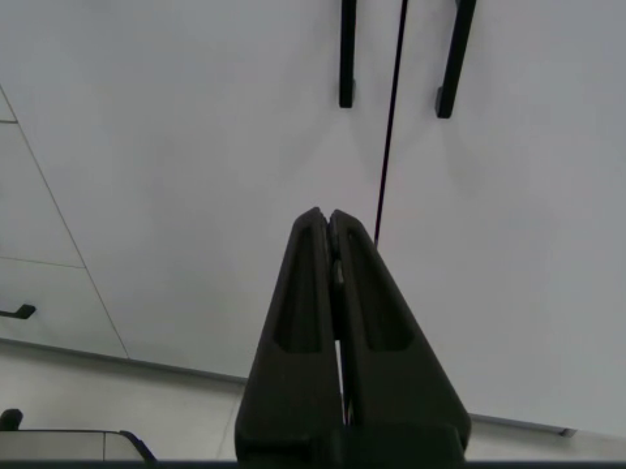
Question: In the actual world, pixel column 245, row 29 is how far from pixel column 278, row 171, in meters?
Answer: 0.129 meters.

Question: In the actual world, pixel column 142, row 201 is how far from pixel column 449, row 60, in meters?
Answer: 0.342 meters.

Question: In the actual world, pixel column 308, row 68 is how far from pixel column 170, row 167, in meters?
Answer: 0.181 meters.

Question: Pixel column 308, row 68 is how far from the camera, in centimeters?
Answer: 34.5 centimeters.

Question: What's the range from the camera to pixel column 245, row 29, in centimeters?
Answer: 33.5 centimeters.

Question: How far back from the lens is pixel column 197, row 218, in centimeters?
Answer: 47.1 centimeters.

